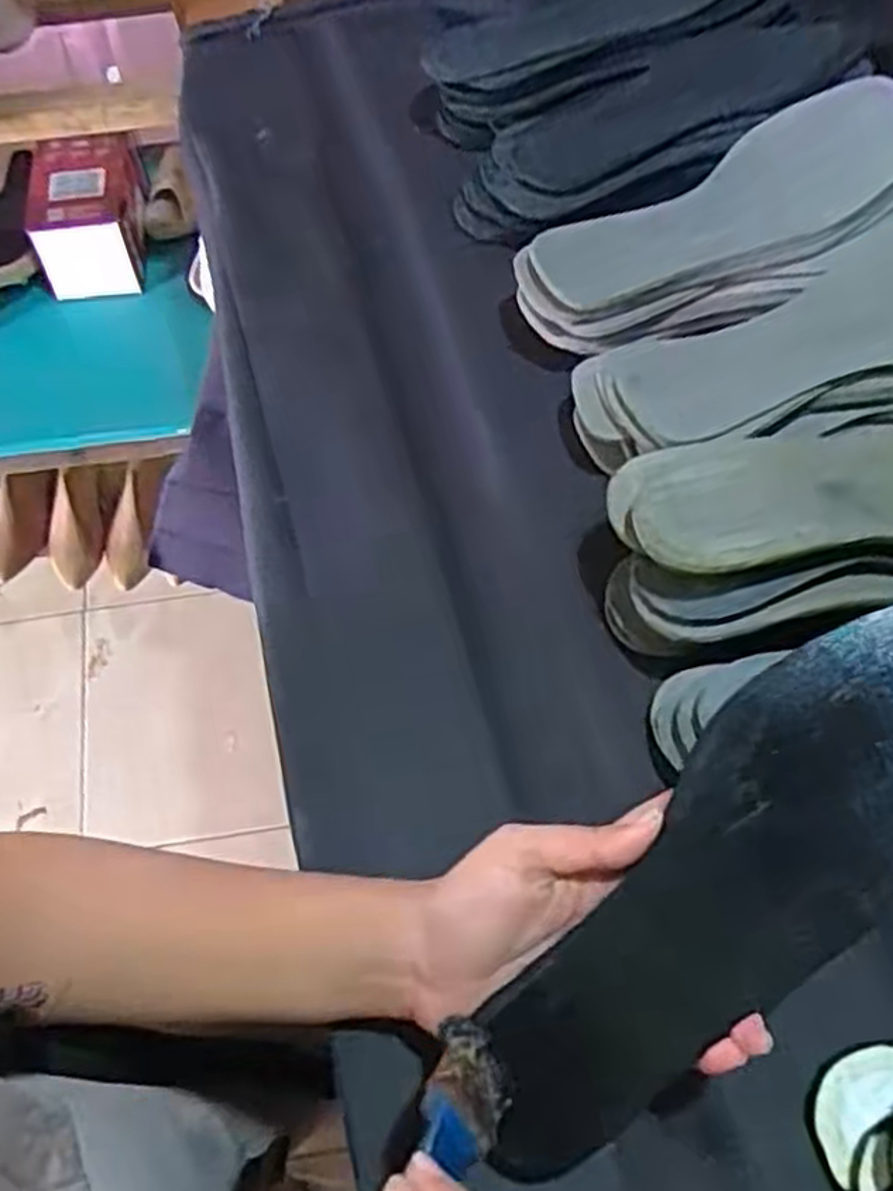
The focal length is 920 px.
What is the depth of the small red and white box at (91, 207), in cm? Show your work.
Endpoints: (84, 137), (84, 300)
True size ≈ 17.1 cm
Size in the image = 300 − 137 = 163 px
Depth = focal length × true size ÷ size in the image = 920 × 17.1 ÷ 163 = 96.5 cm
